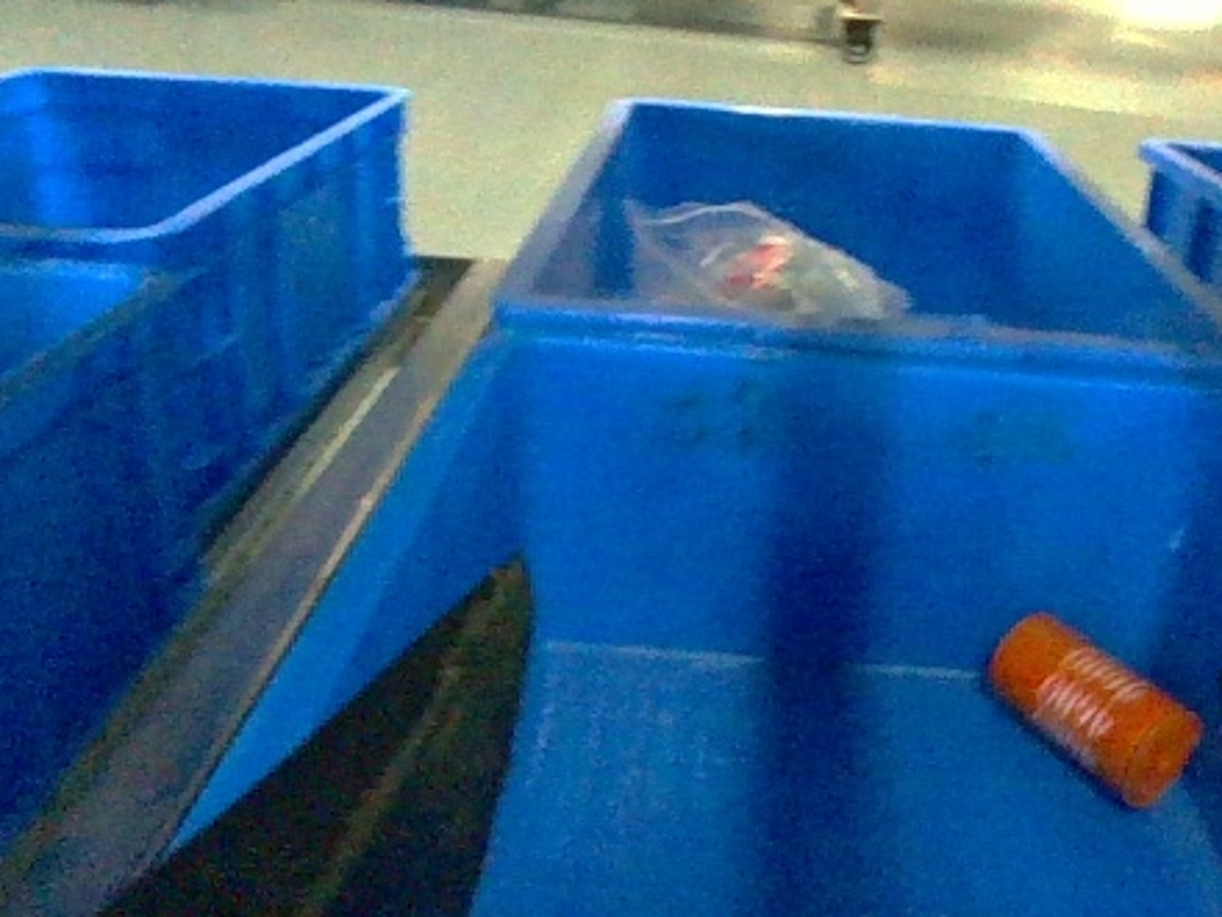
need width of the orange cap @ (1092, 709)
Measure in inches. Answer in JSON. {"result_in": 1.7}
The orange cap @ (1092, 709), length end to end in inches? Answer in JSON. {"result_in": 3.5}
